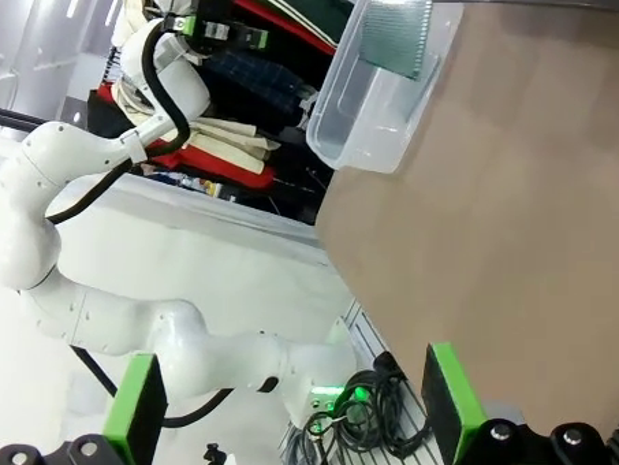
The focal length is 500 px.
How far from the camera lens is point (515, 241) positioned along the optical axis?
1.567ft

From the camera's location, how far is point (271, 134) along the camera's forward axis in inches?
79.72

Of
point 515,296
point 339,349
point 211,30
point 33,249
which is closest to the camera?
point 515,296

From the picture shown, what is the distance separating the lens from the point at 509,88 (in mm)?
538

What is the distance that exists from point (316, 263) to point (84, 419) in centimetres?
134.7

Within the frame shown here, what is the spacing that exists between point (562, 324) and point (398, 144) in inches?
15.66

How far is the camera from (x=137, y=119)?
1782 mm

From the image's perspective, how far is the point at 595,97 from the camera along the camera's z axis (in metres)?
0.409

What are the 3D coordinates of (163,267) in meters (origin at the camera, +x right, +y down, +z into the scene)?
(-0.575, 0.140, 1.883)

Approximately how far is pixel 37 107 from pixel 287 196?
366.6 cm

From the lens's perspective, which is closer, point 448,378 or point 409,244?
point 448,378

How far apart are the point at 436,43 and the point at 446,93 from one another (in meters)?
0.079

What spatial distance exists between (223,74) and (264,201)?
0.873 meters

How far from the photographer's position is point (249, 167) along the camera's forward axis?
2.002 meters

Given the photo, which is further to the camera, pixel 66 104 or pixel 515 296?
pixel 66 104

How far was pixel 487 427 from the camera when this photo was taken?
0.115 metres

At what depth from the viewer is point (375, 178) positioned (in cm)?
80.4

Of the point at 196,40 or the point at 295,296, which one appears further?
the point at 295,296

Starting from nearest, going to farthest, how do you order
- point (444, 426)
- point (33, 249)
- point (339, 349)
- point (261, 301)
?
point (444, 426) → point (33, 249) → point (339, 349) → point (261, 301)

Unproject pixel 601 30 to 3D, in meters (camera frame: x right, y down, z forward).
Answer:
(0.298, -0.200, 0.407)

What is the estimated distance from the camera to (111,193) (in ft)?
6.206

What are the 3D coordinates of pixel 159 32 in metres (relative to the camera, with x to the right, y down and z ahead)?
(-0.212, -0.285, 0.640)

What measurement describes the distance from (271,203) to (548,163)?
2.114 meters
